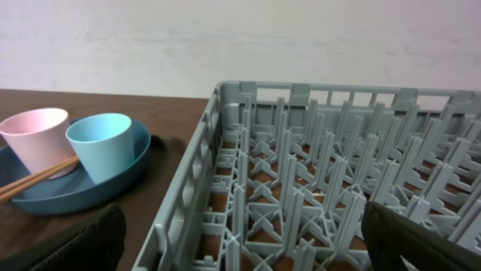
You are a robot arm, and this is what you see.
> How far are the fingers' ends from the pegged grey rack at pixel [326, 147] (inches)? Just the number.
10.2
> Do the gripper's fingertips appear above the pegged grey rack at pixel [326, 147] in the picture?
no
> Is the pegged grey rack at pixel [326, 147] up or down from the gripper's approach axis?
down
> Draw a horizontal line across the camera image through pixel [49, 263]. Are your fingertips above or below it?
above
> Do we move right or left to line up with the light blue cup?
left
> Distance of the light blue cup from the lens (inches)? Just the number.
10.9
